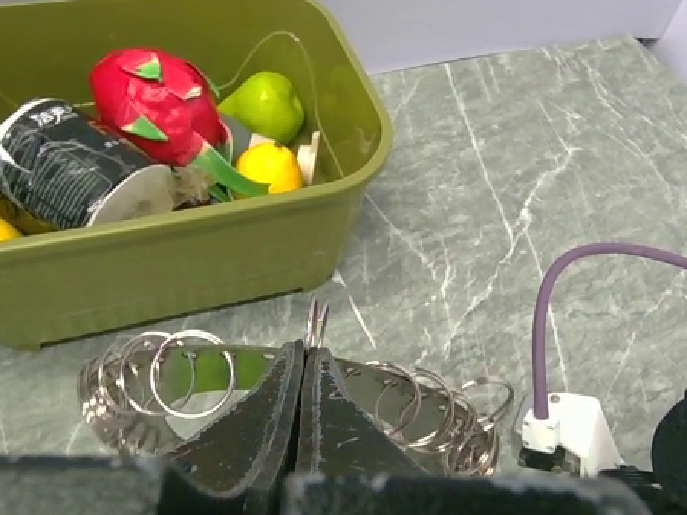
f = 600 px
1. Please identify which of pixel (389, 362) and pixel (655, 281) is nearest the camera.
pixel (389, 362)
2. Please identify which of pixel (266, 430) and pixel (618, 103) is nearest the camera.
pixel (266, 430)
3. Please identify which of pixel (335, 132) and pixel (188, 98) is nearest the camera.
pixel (188, 98)
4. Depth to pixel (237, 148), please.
56.6 cm
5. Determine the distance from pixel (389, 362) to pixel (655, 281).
31.2 cm
